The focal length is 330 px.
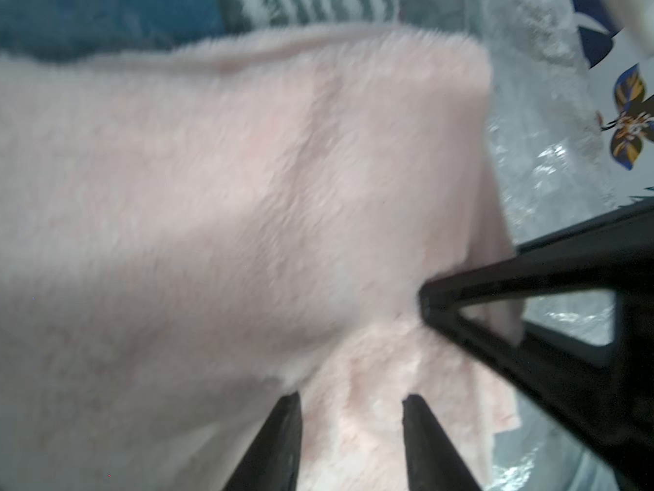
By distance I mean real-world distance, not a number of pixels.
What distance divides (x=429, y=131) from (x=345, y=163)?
34mm

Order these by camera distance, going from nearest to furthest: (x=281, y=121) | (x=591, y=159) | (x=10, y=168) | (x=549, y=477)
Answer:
(x=10, y=168) < (x=281, y=121) < (x=549, y=477) < (x=591, y=159)

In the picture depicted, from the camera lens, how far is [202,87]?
93 millimetres

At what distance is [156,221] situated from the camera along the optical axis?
0.09 metres

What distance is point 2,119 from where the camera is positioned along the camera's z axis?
76 mm

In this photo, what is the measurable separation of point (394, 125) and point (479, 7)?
267 millimetres

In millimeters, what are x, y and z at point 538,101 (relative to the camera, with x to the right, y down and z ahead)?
(229, -146, 329)

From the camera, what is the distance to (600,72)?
1.506ft

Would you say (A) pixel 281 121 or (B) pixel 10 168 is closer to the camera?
(B) pixel 10 168

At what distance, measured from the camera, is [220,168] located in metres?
0.10

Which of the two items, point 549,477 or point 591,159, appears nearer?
point 549,477

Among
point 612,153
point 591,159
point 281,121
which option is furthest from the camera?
point 612,153

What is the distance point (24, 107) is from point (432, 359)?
14.4cm

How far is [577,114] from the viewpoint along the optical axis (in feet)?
1.26

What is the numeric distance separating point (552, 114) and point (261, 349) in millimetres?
403

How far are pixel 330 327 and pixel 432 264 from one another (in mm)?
48

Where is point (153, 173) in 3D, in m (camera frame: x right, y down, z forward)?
(-0.045, -0.018, 0.088)

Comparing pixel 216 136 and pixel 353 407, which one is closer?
pixel 216 136

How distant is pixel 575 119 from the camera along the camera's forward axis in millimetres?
378

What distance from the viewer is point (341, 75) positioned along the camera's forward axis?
0.340 ft

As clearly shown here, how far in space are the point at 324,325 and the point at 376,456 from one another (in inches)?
2.02

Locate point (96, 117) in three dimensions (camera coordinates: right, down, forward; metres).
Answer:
(-0.055, -0.029, 0.082)

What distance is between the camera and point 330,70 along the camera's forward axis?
0.10m
